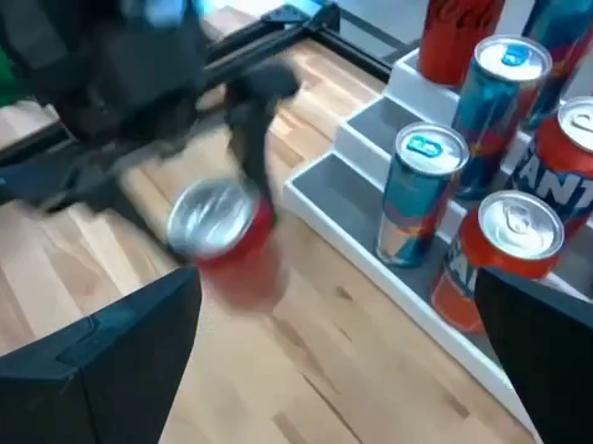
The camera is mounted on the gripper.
(1) Looking at this photo, which side of the blue-and-silver can @ (566, 22) holds the blue-tabbed can @ (431, 149), right or left?
Solution: left
(2) Reading the picture like a line of English text, which of the blue-and-silver can @ (566, 22) or the blue-tabbed can @ (431, 149) would you reach last?
Solution: the blue-and-silver can
